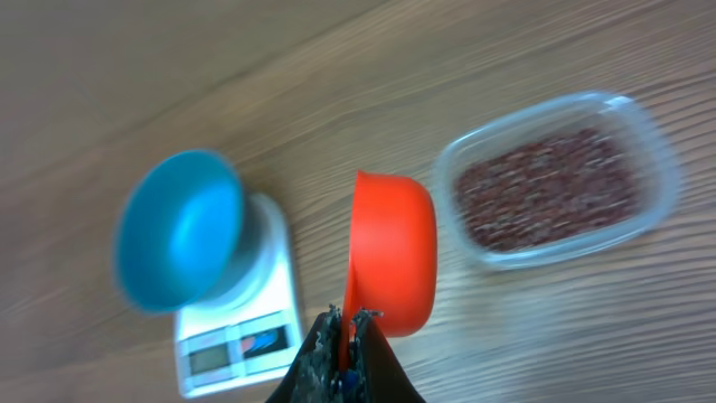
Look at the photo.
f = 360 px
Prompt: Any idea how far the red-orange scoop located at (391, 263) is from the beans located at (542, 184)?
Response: 24.5 cm

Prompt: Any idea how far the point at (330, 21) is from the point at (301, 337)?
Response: 41.3 cm

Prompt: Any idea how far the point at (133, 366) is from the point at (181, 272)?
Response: 15.9 cm

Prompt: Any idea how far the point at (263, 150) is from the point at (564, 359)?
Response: 40.6 cm

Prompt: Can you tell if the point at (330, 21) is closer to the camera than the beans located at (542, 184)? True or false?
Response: false

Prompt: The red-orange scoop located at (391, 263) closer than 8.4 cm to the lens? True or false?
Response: false

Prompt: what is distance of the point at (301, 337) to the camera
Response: 36.9 cm

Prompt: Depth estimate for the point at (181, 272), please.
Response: 41.7 cm

